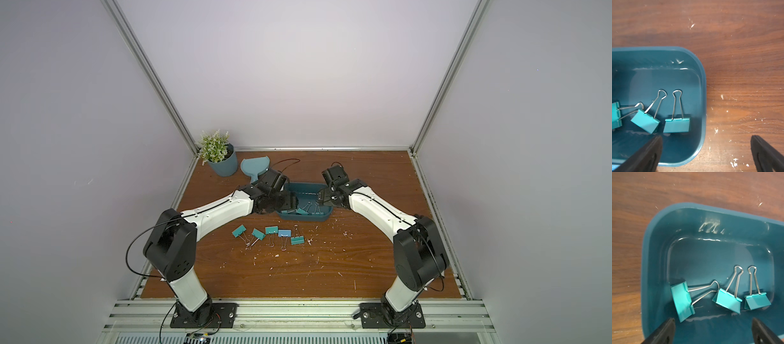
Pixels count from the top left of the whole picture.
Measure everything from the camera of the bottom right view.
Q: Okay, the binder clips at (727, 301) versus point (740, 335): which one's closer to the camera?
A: Point (740, 335)
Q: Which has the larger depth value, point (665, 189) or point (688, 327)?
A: Point (665, 189)
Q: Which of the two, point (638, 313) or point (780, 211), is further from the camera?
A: Point (780, 211)
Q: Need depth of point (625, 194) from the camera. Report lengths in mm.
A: Roughly 169 mm
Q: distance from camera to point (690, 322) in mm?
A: Roughly 157 mm
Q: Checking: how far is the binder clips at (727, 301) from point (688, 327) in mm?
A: Roughly 75 mm
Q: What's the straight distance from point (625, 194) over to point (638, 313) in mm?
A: Roughly 169 mm
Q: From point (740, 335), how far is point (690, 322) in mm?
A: Roughly 80 mm
